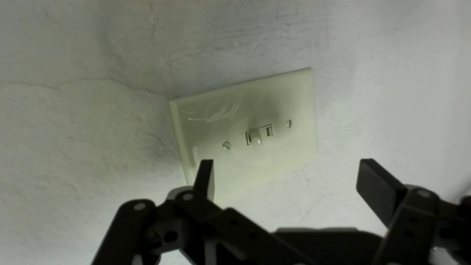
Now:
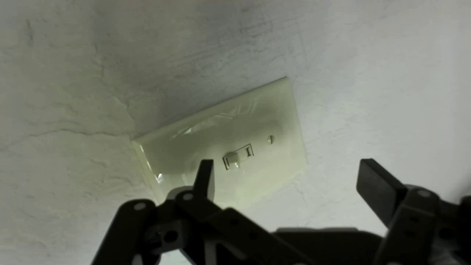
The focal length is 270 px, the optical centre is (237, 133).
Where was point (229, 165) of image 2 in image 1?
[250, 141]
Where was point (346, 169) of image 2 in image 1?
[349, 165]
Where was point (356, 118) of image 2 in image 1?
[363, 118]
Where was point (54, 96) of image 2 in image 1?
[107, 45]
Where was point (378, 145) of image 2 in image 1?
[379, 148]
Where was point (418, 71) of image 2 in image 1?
[421, 84]
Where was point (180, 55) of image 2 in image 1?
[222, 29]
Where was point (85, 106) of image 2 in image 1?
[133, 60]
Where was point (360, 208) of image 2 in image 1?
[356, 206]
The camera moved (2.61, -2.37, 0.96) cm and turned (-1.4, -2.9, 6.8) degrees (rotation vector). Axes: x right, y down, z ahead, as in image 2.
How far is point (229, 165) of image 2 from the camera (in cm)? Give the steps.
Same point in image 1: (250, 141)
Lens distortion: small
With the camera's turn undone = (250, 141) rotated by (1.4, 2.9, -6.8) degrees = (264, 132)
Parallax in x = 264 - 229 = 35 px
Pixels from centre = 264 - 237 = 27 px
Depth = (focal length * move right - pixels from centre * move ahead) / parallax = (270 * 2.61 - 27 * 0.96) / 35 = (704.7 - 25.92) / 35 = 678.78 / 35 = 19.4 cm
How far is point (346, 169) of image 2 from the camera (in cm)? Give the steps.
Same point in image 1: (349, 165)
Lens distortion: small
With the camera's turn undone = (349, 165) rotated by (1.4, 2.9, -6.8) degrees = (368, 144)
Parallax in y = 144 - 169 = -25 px
Pixels from centre = 144 - 133 = 11 px
Depth = (focal length * move down - pixels from centre * move ahead) / parallax = (270 * (-2.37) - 11 * 0.96) / (-25) = (-639.9 - 10.56) / (-25) = -650.46 / (-25) = 26.0 cm
